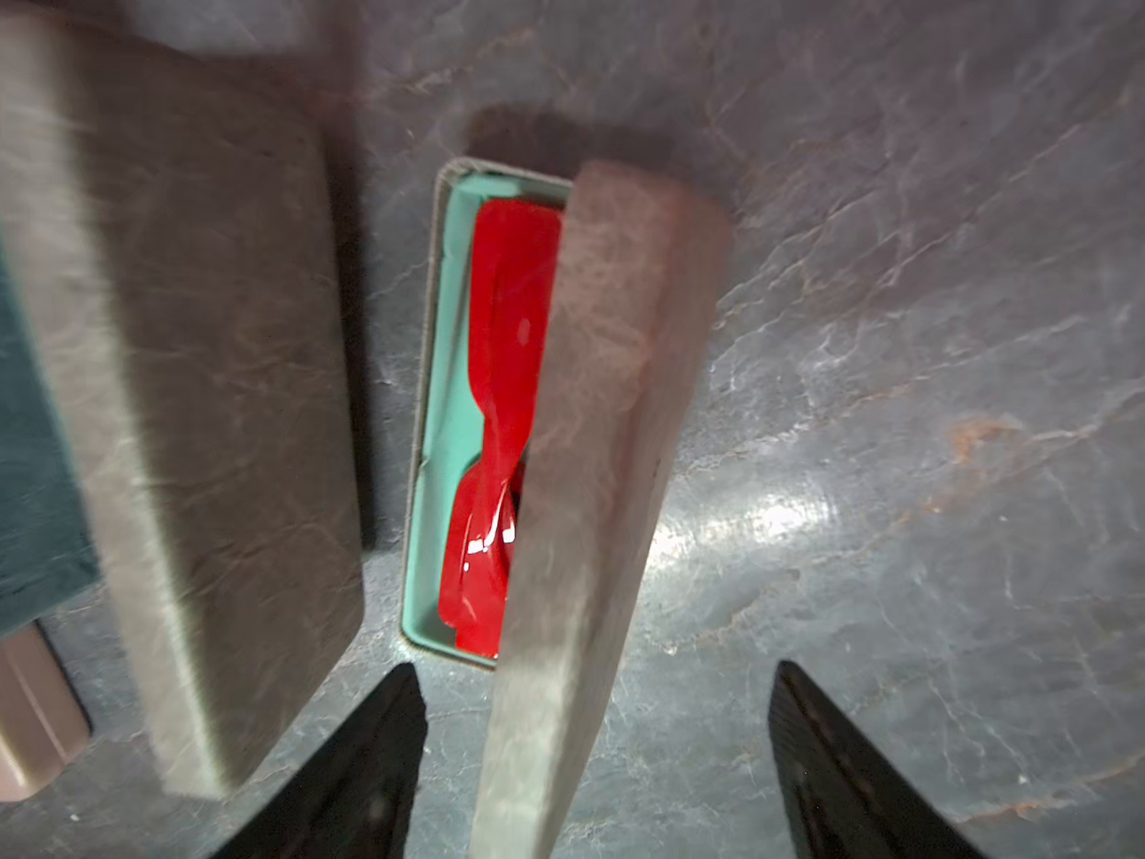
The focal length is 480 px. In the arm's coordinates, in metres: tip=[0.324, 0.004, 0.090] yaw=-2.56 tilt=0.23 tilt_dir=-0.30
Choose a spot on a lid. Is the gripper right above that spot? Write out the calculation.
Lid: at (584, 484)
Going straight down, the gripper lands at: (596, 696)
Offset right in the image ≈ -0.002 m
Offset up in the image ≈ 0.043 m
Image right, in the arm's axes = (cos(yaw), sin(yaw)) = (cos(-2.56), sin(-2.56)) = (-0.836, -0.549)
Image up, in the arm's axes = (-sin(yaw), cos(yaw)) = (0.549, -0.836)
Move = offset right × image right + offset up × image up = -0.002 × (-0.836, -0.549) + 0.043 × (0.549, -0.836) = (0.025, -0.035) m
Goal = tip + move = (0.324, 0.004) + (0.025, -0.035) = (0.349, -0.031) m
Distance to move = √(0.025² + (-0.035)²) = 0.043 m
Lined up (within 0.02 m)? 0.043 ≥ 0.02, so no
